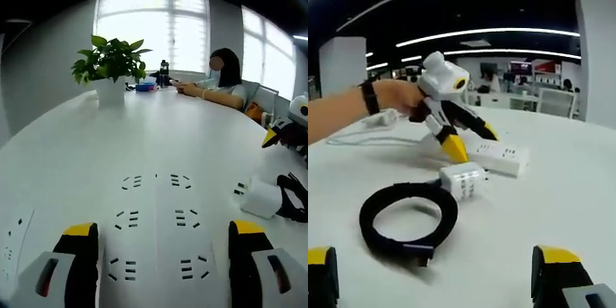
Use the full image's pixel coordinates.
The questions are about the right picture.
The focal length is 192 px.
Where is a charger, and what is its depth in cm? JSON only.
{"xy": [463, 180], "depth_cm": 21.3}
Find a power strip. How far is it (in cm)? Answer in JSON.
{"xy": [501, 157], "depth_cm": 28.6}
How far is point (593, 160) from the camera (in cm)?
33.2
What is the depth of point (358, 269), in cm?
14.3
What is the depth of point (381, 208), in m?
0.20
